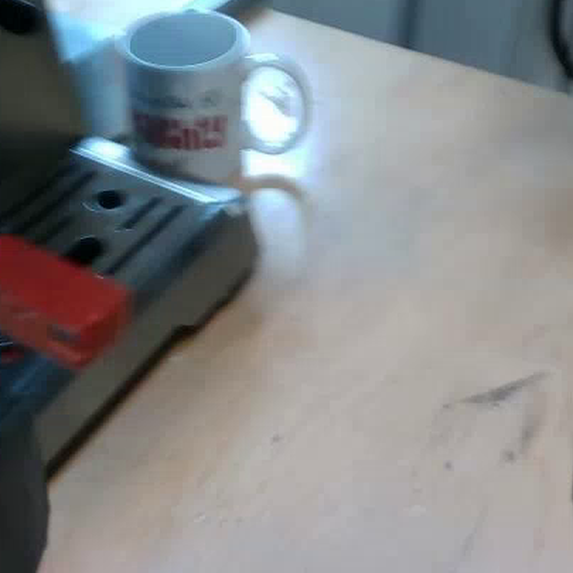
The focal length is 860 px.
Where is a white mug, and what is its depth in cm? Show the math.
Location: (203, 84)
Endpoints: (130, 105), (306, 83)
Apparent size = sqrt((306 - 130)^2 + (105 - 83)^2) = 177 px
Physical size: about 11.7 cm
Depth = focal length * physical size / apparent size = 860 * 11.7 / 177 = 56.8 cm
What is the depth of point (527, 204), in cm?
57.1
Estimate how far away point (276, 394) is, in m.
0.450
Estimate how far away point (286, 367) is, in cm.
46.4
